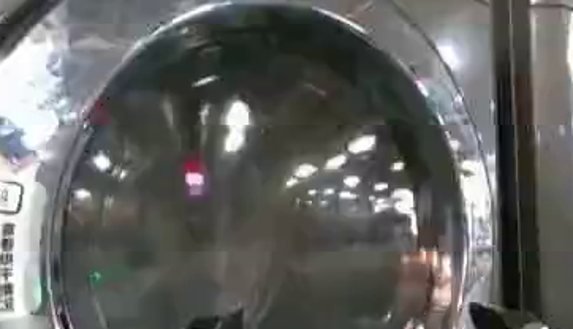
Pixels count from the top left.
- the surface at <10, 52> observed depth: 40 cm
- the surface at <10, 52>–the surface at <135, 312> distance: 22 cm
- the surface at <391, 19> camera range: 56 cm
